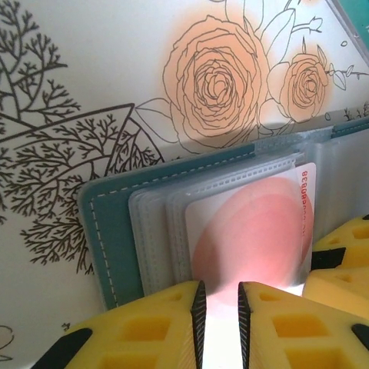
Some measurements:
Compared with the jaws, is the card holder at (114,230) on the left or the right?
left
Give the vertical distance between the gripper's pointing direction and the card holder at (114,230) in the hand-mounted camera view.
up 27 millimeters
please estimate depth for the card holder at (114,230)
78 millimeters
